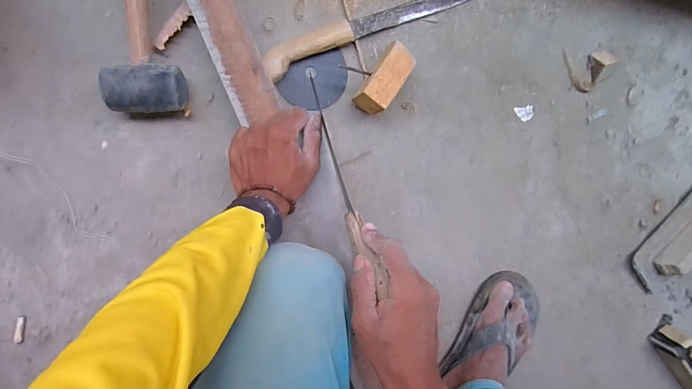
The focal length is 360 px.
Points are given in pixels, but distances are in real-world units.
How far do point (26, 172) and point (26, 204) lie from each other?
42 mm

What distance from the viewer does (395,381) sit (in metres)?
0.310

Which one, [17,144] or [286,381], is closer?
[286,381]

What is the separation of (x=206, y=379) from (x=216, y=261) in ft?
0.344

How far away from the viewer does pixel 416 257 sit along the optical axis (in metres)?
0.563

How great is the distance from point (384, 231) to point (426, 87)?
226 millimetres

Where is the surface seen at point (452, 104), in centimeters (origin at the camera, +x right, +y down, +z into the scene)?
(16.4, -13.8, 56.0)

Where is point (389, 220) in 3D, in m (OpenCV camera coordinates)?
(0.066, 0.040, 0.553)

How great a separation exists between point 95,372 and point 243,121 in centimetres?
33.2

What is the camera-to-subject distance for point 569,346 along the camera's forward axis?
2.013 ft

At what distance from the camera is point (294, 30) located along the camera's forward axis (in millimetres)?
518

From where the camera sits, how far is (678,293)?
2.089 ft

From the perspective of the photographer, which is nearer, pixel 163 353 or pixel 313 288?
pixel 163 353

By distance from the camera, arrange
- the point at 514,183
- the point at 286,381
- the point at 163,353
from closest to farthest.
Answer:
1. the point at 163,353
2. the point at 286,381
3. the point at 514,183

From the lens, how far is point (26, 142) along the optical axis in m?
0.476

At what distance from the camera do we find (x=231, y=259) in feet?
0.970

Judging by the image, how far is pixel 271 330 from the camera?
311 mm

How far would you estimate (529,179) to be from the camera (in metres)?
0.583

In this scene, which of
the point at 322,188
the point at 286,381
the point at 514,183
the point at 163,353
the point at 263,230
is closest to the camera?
the point at 163,353

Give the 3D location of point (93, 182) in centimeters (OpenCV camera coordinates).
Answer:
(-33.9, -1.7, 49.0)

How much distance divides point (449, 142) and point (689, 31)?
46.9 centimetres

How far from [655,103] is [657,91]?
0.022 m
